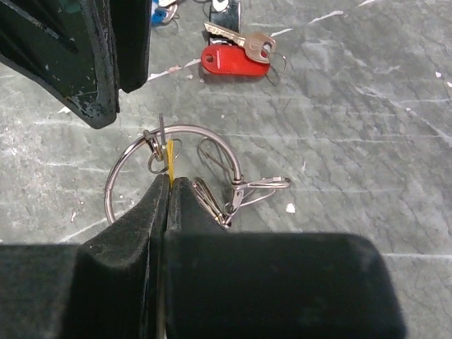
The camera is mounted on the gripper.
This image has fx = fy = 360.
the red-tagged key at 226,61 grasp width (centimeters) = 2.1
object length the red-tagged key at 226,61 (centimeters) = 3.8
